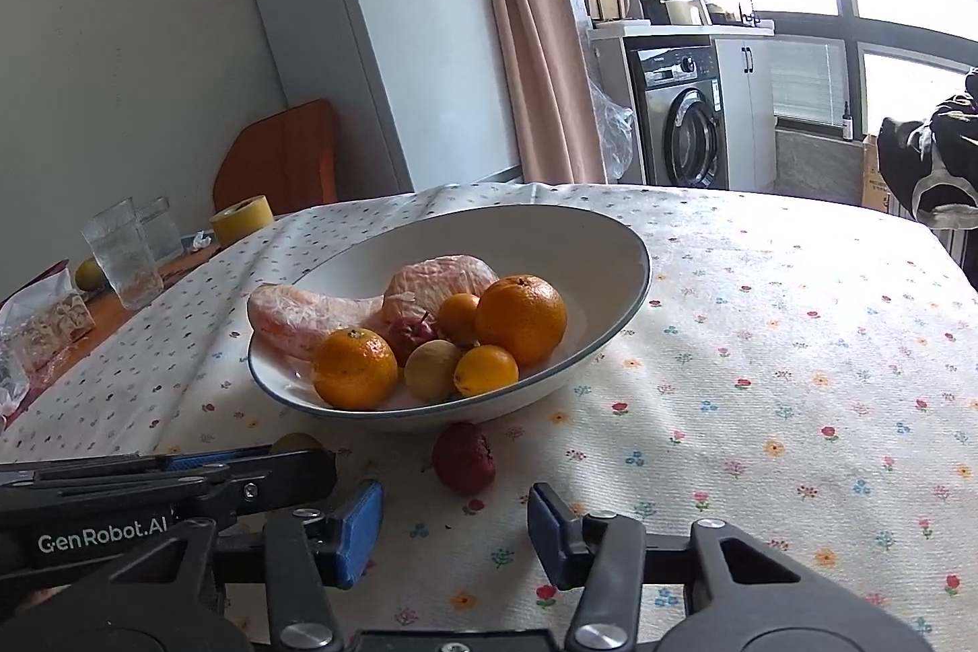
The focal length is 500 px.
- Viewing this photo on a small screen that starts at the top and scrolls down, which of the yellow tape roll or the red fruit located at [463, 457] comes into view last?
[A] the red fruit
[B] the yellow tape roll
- [A] the red fruit
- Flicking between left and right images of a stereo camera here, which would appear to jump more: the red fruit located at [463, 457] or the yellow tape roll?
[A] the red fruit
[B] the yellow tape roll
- [A] the red fruit
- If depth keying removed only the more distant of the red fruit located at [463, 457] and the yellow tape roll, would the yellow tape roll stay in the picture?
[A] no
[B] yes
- [A] no
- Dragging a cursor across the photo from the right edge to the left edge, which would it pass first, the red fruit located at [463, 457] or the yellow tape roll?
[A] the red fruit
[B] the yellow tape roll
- [A] the red fruit
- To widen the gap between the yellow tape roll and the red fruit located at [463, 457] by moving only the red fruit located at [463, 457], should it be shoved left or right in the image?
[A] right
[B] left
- [A] right
